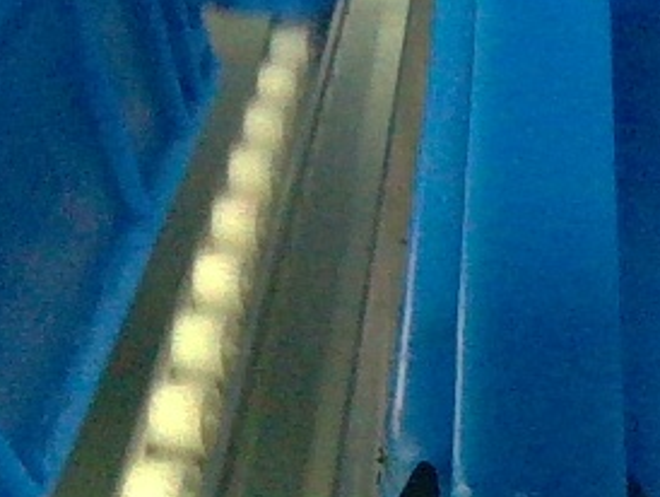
### Quick sanity check: the point at (345, 22) more than 400 mm out from the camera? Yes or no?
yes

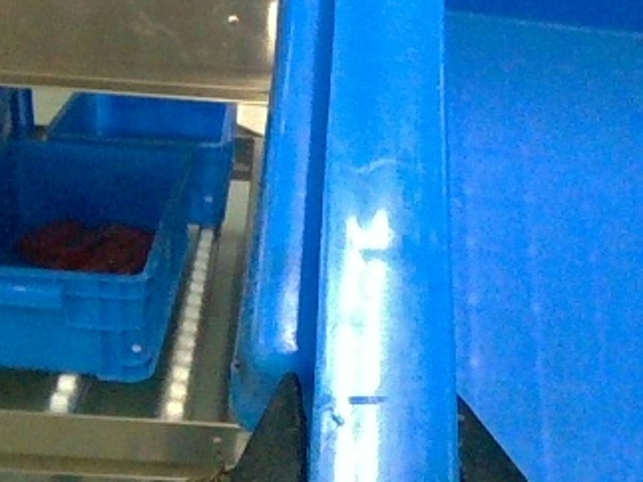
### Quick sanity check: the point at (558, 359) more than 100 mm out from the camera? Yes or no?
yes

